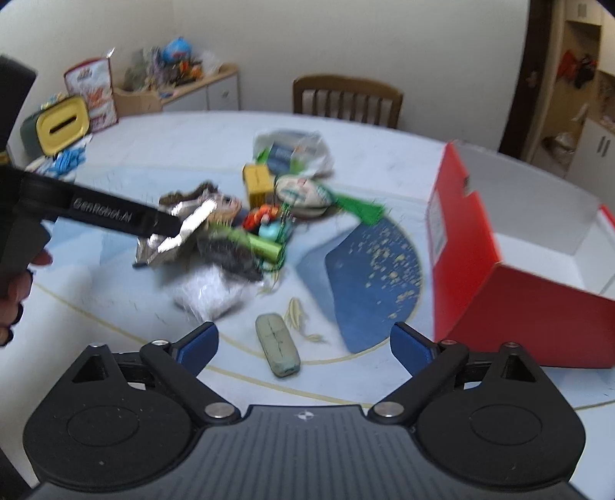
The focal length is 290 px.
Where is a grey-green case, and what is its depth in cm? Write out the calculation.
Location: (277, 342)
Opposite edges: (263, 350), (292, 338)
Size in pixels = √((292 - 263)² + (350 - 338)²) = 31 px
Physical size ≈ 2.3 cm
Depth = focal length × physical size / size in pixels = 290 × 2.3 / 31 = 21.5 cm
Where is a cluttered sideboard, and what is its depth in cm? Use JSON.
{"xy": [181, 77], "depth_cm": 93.4}
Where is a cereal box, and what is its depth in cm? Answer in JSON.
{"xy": [92, 92], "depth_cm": 55.6}
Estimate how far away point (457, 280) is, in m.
0.202
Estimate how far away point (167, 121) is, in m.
0.634
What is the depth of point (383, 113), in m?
1.075
